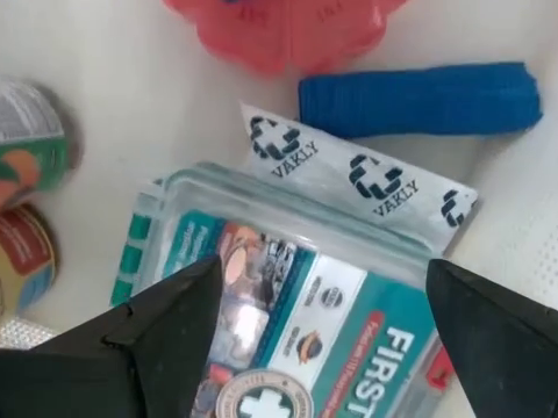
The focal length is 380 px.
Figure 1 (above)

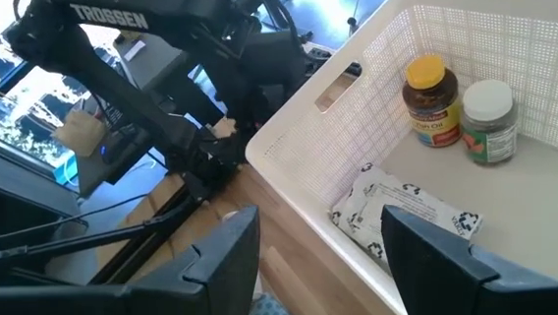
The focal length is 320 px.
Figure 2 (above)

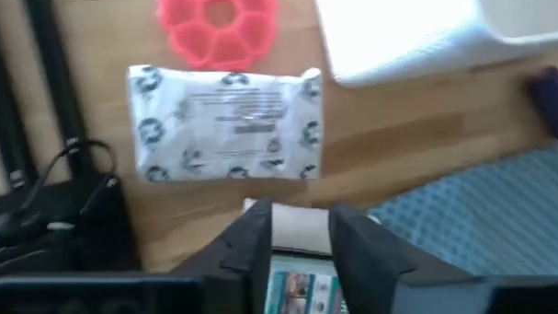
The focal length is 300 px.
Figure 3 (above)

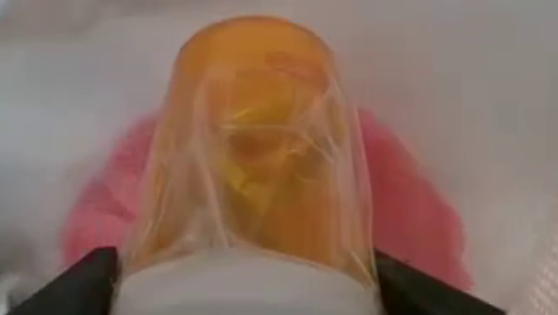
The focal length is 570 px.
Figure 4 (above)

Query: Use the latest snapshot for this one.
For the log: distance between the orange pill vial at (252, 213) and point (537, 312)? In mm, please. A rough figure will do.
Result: 144 millimetres
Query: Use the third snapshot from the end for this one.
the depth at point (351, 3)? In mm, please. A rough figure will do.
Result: 2494 millimetres
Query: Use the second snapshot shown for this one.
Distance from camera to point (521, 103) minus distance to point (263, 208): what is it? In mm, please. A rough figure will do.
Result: -231 millimetres
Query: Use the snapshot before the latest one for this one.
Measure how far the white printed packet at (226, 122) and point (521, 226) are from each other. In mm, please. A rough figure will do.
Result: 402 millimetres
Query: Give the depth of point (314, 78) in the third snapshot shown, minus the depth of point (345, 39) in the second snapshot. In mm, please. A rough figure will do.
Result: -1959 millimetres
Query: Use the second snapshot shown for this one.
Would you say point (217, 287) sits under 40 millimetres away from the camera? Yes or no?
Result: No
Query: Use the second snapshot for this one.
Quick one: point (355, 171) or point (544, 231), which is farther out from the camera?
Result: Point (355, 171)
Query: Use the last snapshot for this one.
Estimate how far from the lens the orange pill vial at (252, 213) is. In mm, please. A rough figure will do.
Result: 82 millimetres
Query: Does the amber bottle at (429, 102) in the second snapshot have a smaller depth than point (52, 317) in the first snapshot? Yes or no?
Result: No
